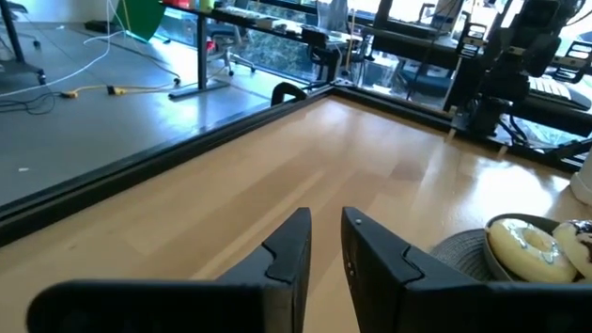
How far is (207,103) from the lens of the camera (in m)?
2.814

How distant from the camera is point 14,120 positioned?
6.688ft

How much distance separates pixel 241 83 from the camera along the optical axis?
3429mm

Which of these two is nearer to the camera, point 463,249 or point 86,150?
point 463,249

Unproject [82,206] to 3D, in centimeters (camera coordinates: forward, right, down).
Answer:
(30.8, -21.7, 4.1)

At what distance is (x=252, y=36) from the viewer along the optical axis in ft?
11.533

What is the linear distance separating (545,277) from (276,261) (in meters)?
0.353

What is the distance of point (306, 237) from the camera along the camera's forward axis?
0.256 ft

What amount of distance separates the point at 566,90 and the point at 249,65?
3304mm

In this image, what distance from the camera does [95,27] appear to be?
4208 mm

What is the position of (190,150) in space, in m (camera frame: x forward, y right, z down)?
(0.416, -0.144, -0.022)

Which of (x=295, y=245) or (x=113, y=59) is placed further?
(x=113, y=59)

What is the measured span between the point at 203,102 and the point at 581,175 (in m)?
2.730

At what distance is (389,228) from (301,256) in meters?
0.316

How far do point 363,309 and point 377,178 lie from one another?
0.389 metres

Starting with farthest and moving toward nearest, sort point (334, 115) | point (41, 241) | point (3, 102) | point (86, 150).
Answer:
point (3, 102) → point (86, 150) → point (334, 115) → point (41, 241)

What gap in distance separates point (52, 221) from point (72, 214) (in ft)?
0.058

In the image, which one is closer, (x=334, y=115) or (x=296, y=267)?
(x=296, y=267)

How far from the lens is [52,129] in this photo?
202.3 cm

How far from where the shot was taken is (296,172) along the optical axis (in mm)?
431

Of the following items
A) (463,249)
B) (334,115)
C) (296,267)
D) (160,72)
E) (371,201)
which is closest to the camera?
(296,267)

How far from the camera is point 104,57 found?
342.9cm

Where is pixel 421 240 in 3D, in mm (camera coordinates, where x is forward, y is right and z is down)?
(351, 146, 86)
